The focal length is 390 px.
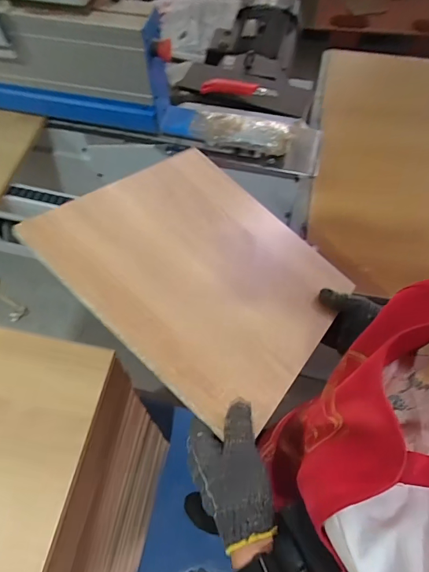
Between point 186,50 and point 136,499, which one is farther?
point 186,50

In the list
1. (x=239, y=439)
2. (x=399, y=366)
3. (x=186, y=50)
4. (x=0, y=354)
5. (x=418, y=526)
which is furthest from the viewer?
(x=186, y=50)

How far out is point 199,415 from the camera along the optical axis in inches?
16.70

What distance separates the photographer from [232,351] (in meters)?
0.491

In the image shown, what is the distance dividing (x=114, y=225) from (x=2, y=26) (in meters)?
0.530

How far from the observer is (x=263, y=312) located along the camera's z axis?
0.555 metres

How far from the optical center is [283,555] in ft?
1.139

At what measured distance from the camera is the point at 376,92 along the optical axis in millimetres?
1087

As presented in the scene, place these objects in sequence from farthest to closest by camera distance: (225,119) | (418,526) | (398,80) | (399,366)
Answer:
(398,80) → (225,119) → (399,366) → (418,526)

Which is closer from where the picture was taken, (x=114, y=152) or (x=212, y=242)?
(x=212, y=242)

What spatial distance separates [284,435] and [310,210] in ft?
1.746

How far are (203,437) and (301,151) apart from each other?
64.8cm

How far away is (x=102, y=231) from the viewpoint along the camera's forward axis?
50.9 cm

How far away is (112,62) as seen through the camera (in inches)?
29.53

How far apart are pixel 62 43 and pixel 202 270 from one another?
1.813 feet

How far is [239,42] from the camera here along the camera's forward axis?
40.90 inches

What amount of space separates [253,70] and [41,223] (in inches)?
29.57

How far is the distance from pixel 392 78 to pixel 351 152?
0.316 metres

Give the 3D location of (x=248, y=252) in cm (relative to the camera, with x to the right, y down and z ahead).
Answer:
(5.2, -5.2, 61.0)

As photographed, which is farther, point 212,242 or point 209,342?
point 212,242

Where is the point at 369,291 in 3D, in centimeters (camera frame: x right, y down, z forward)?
(32.7, 1.1, 83.6)

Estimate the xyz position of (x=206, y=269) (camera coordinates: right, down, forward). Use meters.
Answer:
(-0.012, -0.023, 0.557)

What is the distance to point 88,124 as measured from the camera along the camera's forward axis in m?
0.893
